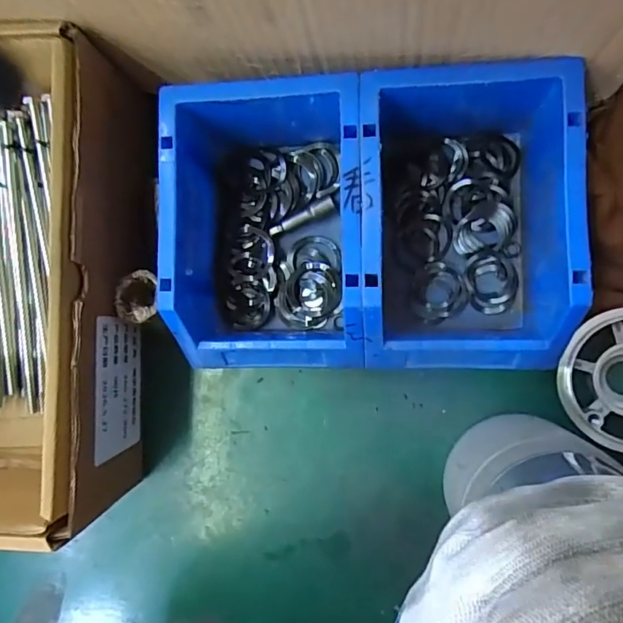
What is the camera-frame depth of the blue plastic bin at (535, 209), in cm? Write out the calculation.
Edges: (476, 63), (476, 369)
Physical size parallel to the image plane: about 17.1 cm
Size in pixels = 369 - 63 = 306 px
Focal length: about 500 px
Distance from the camera = focal length * physical size / size in pixels = 500 * 17.1 / 306 = 27.9 cm
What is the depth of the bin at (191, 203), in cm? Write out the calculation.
Edges: (260, 79), (260, 367)
Physical size parallel to the image plane: about 16.7 cm
Size in pixels = 367 - 79 = 288 px
Distance from the camera = focal length * physical size / size in pixels = 500 * 16.7 / 288 = 29.0 cm
